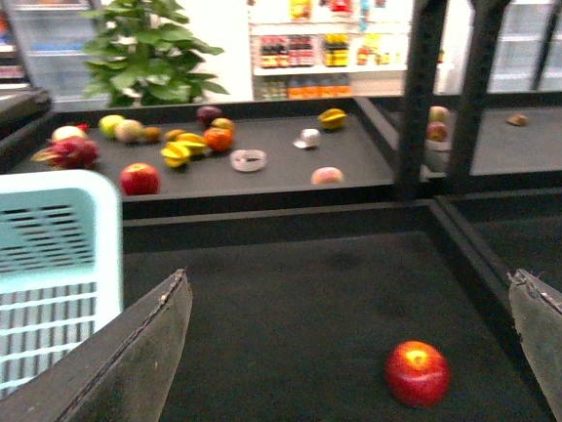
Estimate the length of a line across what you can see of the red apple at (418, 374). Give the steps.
True size ~ 8.1 cm
Edge pixels: (385, 374), (449, 374)
Size in the image = 449 - 385 = 64 px
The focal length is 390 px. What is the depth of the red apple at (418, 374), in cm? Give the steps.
Depth = focal length * true size / size in the image = 390 * 8.1 / 64 = 49.4 cm
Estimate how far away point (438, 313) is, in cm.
65.4
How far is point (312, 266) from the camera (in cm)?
75.5
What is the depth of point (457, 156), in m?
0.85
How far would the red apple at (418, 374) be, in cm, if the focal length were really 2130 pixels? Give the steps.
Depth = focal length * true size / size in the image = 2130 * 8.1 / 64 = 269.6 cm
